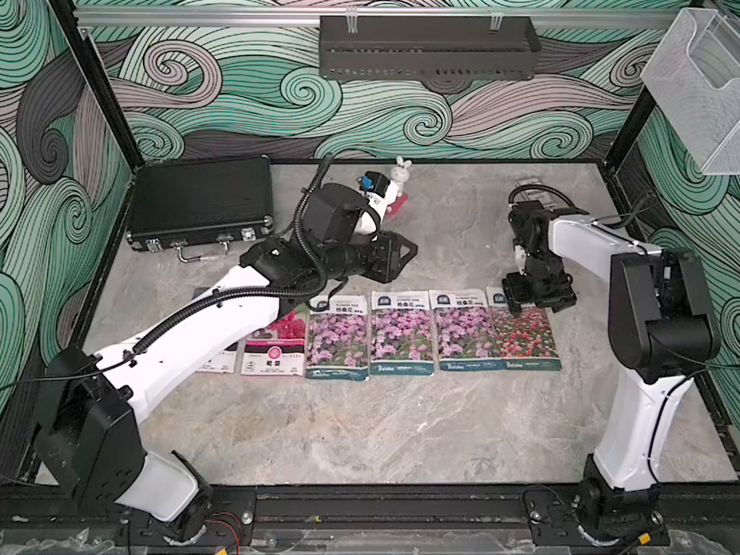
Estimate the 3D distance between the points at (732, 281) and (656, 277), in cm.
46.1
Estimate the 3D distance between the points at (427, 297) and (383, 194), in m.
0.366
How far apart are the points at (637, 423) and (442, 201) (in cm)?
64.3
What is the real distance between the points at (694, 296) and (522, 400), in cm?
41.0
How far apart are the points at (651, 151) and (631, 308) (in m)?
0.734
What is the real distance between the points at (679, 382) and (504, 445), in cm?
35.3
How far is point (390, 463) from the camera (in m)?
0.805
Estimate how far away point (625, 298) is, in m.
0.549
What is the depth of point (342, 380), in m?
0.887
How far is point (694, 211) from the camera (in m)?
0.998
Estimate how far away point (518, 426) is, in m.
0.842
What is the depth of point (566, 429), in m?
0.838
